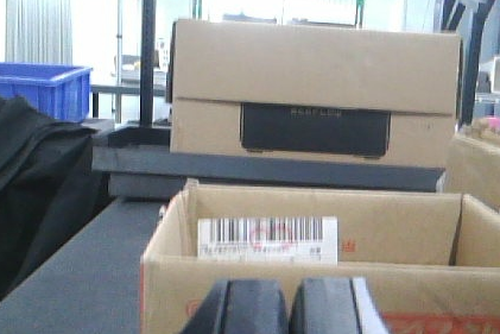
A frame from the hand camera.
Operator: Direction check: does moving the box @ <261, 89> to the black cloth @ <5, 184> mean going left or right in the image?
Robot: left
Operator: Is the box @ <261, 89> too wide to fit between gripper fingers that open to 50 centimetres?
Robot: no
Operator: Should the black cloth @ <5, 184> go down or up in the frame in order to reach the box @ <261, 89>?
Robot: up
